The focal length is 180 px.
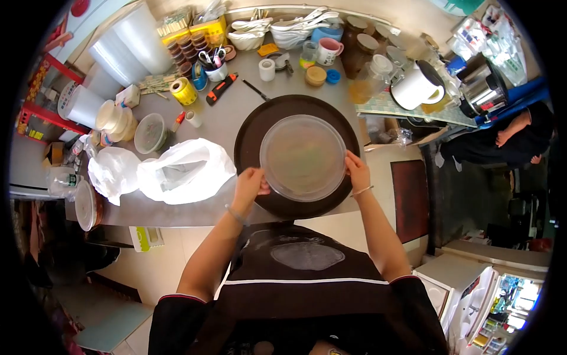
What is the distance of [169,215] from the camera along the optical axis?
53.0 cm

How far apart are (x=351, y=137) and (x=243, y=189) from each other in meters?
0.386

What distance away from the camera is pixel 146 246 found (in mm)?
936

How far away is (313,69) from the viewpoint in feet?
1.842

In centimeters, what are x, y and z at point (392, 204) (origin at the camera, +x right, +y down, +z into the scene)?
(90.2, 20.9, 133.5)

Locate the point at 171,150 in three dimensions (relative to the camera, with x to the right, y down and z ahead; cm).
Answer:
(-31.0, -7.8, 42.1)

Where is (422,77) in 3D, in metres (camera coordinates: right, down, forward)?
(0.519, -0.387, 0.458)

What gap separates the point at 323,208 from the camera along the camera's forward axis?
524mm

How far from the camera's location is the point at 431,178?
127.8 cm

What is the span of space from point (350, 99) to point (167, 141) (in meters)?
0.693

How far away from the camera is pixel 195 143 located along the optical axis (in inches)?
16.30

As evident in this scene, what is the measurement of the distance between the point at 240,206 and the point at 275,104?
1.145 ft

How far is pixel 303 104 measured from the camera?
21.67 inches

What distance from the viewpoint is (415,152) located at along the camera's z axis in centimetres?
137.3

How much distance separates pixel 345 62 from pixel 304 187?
569mm

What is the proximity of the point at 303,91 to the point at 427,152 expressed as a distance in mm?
1363

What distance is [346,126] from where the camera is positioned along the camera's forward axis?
0.560 meters

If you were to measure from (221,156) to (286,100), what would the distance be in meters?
0.283
